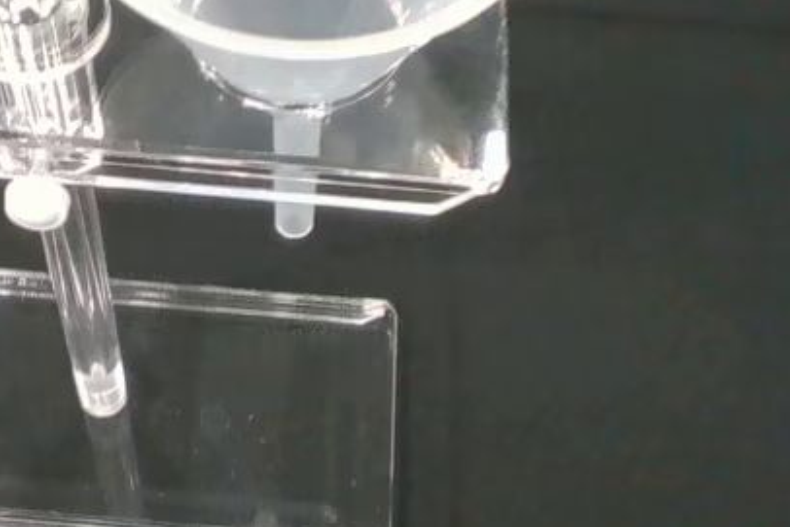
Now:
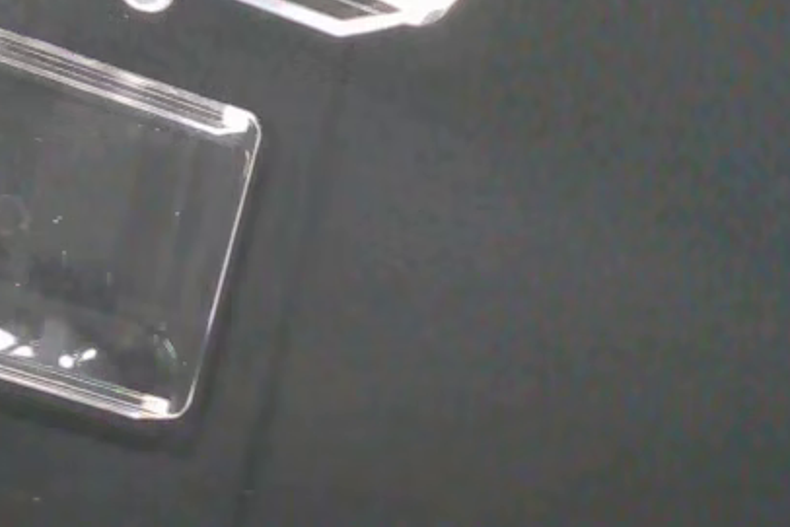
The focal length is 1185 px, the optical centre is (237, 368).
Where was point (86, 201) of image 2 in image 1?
[270, 397]
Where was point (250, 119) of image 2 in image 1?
[385, 305]
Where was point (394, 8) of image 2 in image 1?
[467, 188]
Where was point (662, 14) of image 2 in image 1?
[711, 143]
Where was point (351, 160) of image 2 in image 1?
[475, 318]
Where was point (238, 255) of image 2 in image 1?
[401, 413]
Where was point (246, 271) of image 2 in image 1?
[410, 424]
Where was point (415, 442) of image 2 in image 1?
out of view
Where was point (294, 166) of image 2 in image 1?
[430, 333]
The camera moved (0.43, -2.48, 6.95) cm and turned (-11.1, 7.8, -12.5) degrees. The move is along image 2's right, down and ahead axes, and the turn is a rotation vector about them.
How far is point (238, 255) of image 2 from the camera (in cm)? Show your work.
Match in image 1: (401, 413)
Lens distortion: small
Corrected for the turn = (401, 413) rotated by (11.1, -7.8, 12.5) degrees = (252, 201)
Disparity in y = 201 − 255 = -54 px
Pixels from centre = 201 − 368 = -167 px
Depth = (focal length × move down − pixels from centre × move ahead) / disparity = (1185 × (-2.48) − (-167) × 6.95) / (-54) = (-2938.8 − (-1160.65)) / (-54) = -1778.15 / (-54) = 32.9 cm
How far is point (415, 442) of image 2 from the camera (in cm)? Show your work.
Match in image 1: out of view, so can't triangulate
Depth by eye ≈ 33.6 cm
